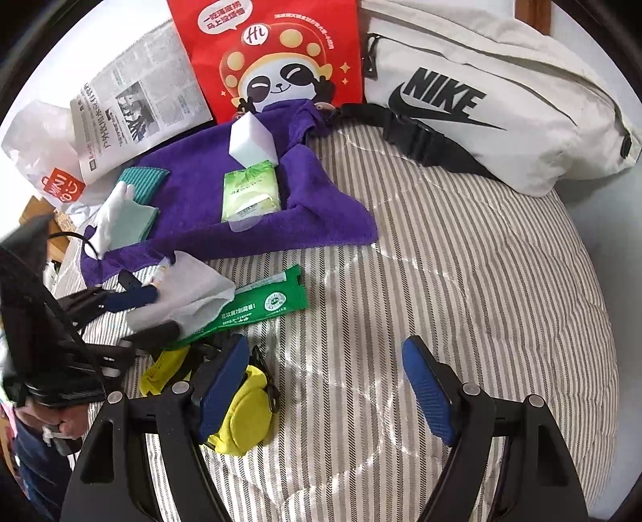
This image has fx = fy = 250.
Question: Estimate depth: the purple towel at 192,176. Use meters.
Answer: 0.290 meters

Question: Estimate depth: the striped bed cover at 441,261. Use meters.
Answer: 0.187 meters

Question: Estimate depth: pixel 352,173. Use meters.
Answer: 0.250 meters

Question: Estimate depth: the green packet at 273,301. Use meters.
Answer: 0.171 meters

Question: Estimate depth: pixel 403,84. Use meters.
Answer: 0.212 meters

